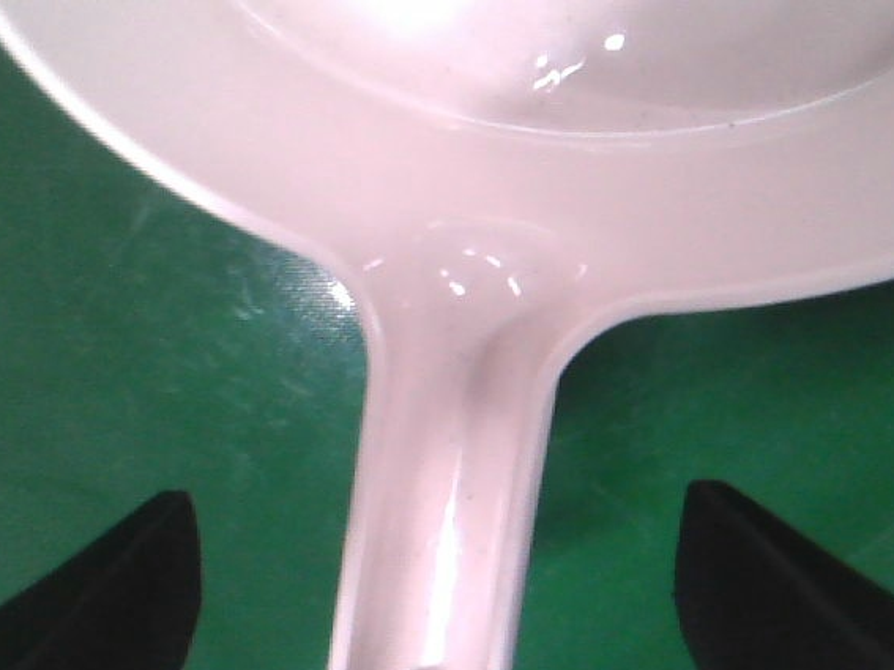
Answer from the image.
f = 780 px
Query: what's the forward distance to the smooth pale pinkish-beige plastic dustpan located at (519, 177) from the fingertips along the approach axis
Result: ~4.4 centimetres
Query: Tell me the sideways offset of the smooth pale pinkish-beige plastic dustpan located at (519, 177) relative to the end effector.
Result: 1.5 centimetres right
